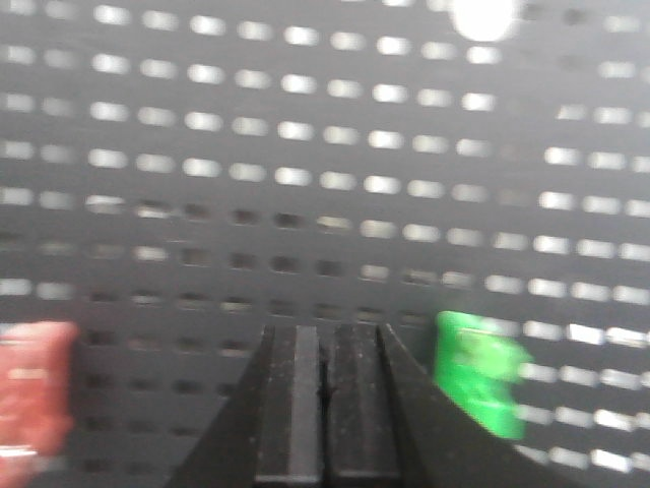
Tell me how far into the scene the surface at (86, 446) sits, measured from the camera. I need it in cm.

About 19.2 cm

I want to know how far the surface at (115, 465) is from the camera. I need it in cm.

About 19.1 cm

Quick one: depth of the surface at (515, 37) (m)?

About 0.179 m

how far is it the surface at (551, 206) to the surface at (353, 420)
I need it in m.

About 0.142 m

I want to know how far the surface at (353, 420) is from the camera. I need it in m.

About 0.078 m

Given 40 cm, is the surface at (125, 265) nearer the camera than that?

Yep

